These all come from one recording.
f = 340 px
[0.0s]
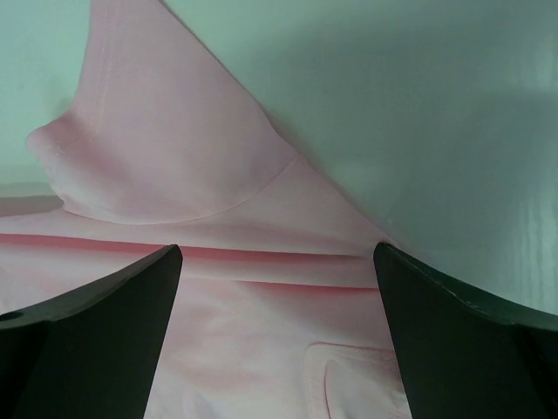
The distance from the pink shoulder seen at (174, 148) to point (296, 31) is 9 centimetres.
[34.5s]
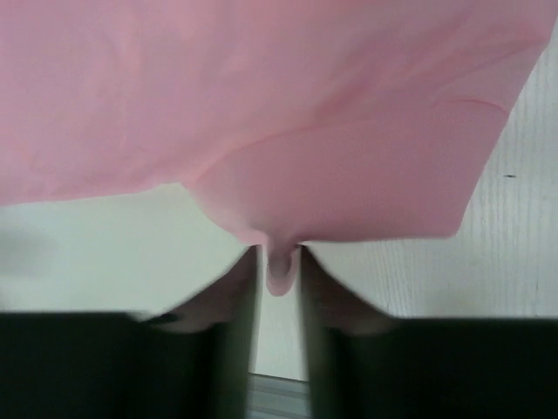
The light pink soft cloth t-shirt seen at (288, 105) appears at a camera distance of 23 centimetres.
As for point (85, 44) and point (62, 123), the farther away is point (62, 123).
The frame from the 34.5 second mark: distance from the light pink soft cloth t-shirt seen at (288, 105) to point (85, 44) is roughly 18 centimetres
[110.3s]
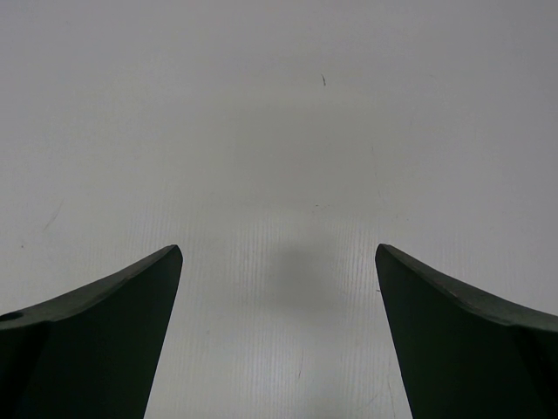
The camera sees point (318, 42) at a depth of 40 centimetres.
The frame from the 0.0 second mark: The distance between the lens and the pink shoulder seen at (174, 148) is 18 centimetres.
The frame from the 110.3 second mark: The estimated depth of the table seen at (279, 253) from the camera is 37 centimetres.
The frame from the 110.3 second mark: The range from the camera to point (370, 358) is 35 centimetres.
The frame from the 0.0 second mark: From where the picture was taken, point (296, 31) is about 13 centimetres away.
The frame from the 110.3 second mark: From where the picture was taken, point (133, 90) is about 41 centimetres away.
